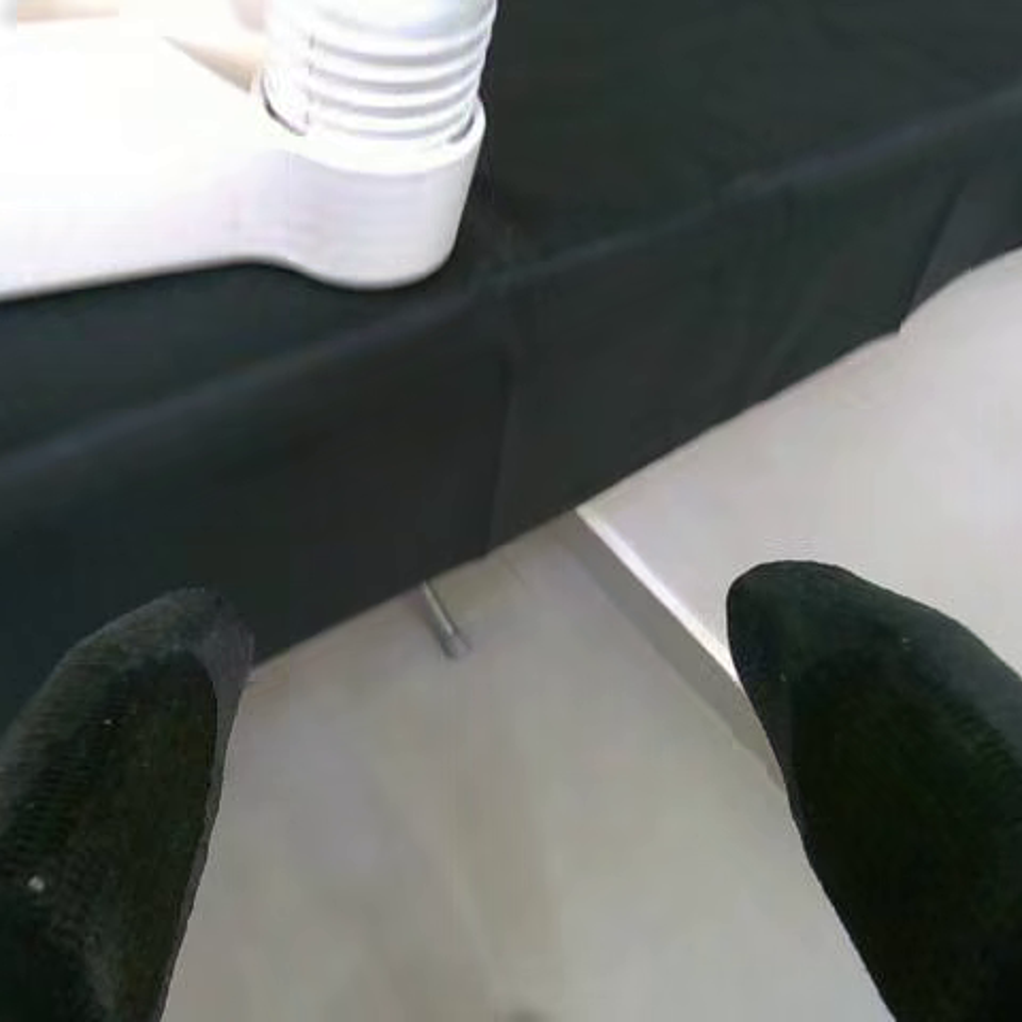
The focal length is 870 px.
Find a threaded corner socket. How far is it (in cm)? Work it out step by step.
Position in the image: (377, 126)
Opposite edges: (260, 74), (480, 74)
Size in pixels = 480 - 260 = 220 px
Real size ≈ 5.1 cm
Depth = focal length * real size / size in pixels = 870 * 5.1 / 220 = 20.2 cm
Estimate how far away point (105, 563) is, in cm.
23.5
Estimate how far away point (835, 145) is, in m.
0.322
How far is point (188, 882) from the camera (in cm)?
7.8
